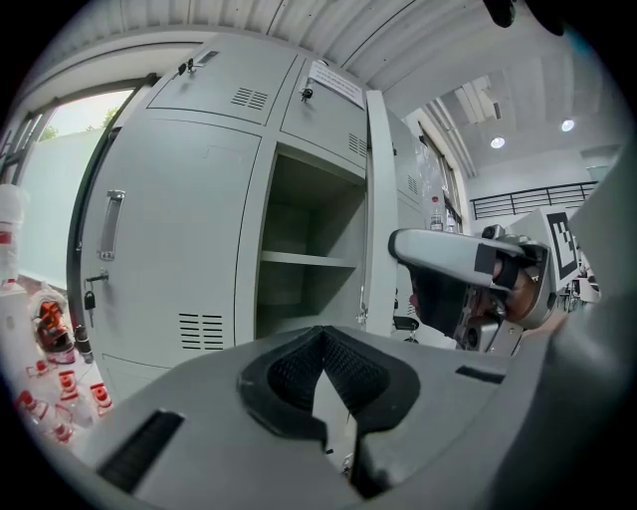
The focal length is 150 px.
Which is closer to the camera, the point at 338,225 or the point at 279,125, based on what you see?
the point at 279,125

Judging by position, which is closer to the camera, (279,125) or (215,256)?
(215,256)

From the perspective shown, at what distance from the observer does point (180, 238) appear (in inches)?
6.73

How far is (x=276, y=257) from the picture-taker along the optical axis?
0.929ft

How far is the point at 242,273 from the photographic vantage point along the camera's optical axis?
0.22 m

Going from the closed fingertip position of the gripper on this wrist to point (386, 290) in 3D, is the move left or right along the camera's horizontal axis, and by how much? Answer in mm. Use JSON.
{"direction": "right", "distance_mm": 45}

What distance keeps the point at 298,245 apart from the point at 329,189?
0.32m

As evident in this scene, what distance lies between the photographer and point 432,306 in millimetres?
124

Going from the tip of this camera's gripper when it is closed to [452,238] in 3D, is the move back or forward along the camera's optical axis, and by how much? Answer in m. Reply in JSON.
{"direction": "back", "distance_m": 0.027}

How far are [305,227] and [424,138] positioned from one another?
2.57 metres

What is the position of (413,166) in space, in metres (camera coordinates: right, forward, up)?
(0.394, 0.520, 0.368)

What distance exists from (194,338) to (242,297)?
0.335 feet

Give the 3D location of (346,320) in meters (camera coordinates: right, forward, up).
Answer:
(0.079, 0.416, -0.194)

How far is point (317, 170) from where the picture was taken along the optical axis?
341 mm

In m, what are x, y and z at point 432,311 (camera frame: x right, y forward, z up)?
(0.112, 0.124, -0.057)

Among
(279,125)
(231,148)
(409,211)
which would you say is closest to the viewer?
(231,148)

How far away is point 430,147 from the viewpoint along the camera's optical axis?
2933mm

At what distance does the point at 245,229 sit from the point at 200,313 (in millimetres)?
146

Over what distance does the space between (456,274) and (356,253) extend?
329 mm

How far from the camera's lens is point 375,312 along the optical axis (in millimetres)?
110

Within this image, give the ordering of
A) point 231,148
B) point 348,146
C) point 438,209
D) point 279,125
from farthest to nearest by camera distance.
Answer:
point 438,209
point 348,146
point 279,125
point 231,148

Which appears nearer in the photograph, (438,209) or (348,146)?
(348,146)

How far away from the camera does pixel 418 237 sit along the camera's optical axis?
0.317 feet

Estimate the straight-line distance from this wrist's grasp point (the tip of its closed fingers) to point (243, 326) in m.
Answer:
0.18

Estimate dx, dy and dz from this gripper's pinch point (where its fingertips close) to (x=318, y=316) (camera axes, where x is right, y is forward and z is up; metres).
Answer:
(-0.015, 0.442, -0.186)

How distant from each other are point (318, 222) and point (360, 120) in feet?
1.34

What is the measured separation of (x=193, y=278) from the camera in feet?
0.59
